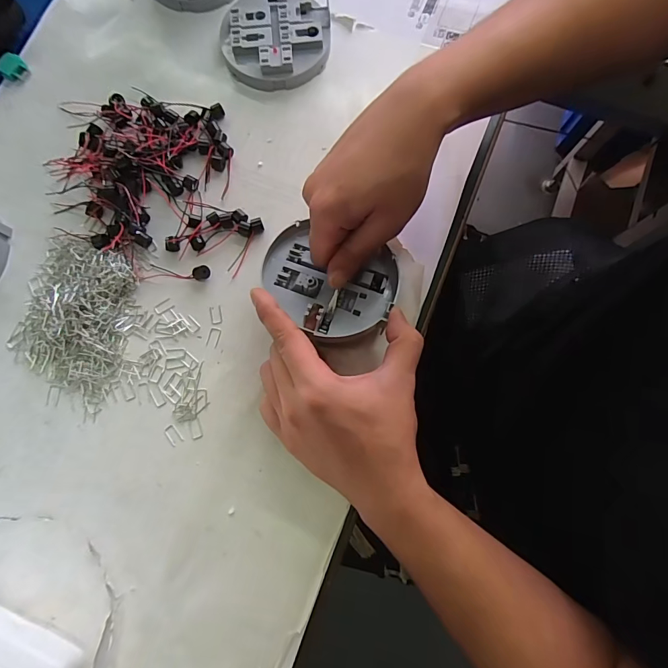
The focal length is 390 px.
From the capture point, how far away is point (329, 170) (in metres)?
0.249

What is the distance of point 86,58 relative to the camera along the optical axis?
368 mm

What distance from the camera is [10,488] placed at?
292mm

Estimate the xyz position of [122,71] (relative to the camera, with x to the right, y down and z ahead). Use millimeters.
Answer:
(-206, -256, 370)

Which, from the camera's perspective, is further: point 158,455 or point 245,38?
point 245,38

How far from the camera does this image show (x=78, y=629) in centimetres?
27.4

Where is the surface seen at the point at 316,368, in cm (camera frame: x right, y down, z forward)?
(-1.1, 2.2, 24.7)

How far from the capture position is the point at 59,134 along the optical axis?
1.146ft

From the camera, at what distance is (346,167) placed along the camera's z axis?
0.242 metres

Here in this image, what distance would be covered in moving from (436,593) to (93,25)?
58.1 centimetres

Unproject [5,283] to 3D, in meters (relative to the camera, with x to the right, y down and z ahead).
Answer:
(-0.279, -0.043, 0.325)

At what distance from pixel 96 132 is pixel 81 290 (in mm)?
153

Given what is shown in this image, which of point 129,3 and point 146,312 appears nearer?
point 146,312

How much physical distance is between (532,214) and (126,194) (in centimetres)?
117.4

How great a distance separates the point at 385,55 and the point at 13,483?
0.484 meters

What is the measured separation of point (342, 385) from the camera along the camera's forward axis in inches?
9.65

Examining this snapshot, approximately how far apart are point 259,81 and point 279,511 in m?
0.370

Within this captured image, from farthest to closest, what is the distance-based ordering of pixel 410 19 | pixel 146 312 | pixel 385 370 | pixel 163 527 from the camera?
pixel 410 19 > pixel 146 312 > pixel 163 527 > pixel 385 370

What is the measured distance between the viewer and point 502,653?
0.842 ft

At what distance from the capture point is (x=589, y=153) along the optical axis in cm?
101.2

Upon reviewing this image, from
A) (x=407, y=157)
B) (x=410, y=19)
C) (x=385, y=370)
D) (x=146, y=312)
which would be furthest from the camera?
(x=410, y=19)

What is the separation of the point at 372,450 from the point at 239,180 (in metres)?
0.256

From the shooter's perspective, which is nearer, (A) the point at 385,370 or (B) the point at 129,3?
(A) the point at 385,370
